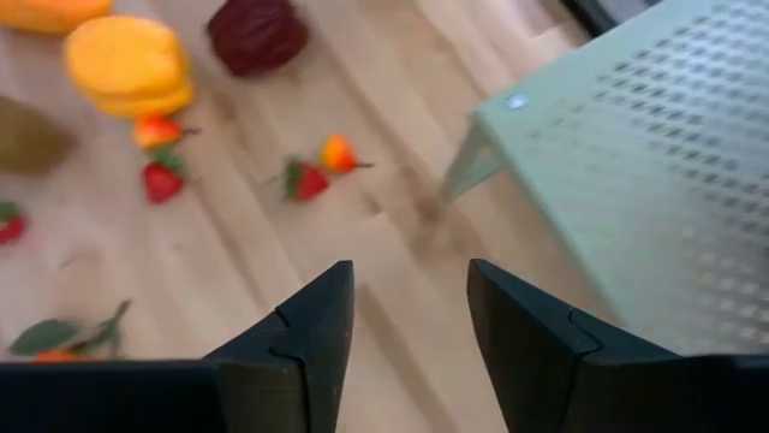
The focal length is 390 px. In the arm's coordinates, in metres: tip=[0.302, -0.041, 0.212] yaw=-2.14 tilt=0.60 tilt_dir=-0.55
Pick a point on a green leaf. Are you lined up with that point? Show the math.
Green leaf: pixel (52, 332)
Where the gripper would land, going straight down: (398, 302)
Gap right in the image ≈ -0.258 m
Gap up in the image ≈ -0.025 m
Image right, in the arm's axes = (cos(yaw), sin(yaw)) = (cos(-2.14), sin(-2.14)) = (-0.539, -0.842)
Image up, in the arm's axes = (-sin(yaw), cos(yaw)) = (0.842, -0.539)
Move = gap right × image right + gap up × image up = -0.258 × (-0.539, -0.842) + (-0.025) × (0.842, -0.539) = (0.118, 0.231) m
Goal = tip + move = (0.302, -0.041) + (0.118, 0.231) = (0.420, 0.190) m
Length of the move = √(0.118² + 0.231²) = 0.259 m
Lined up (within 0.02 m)? 0.259 ≥ 0.02, so no
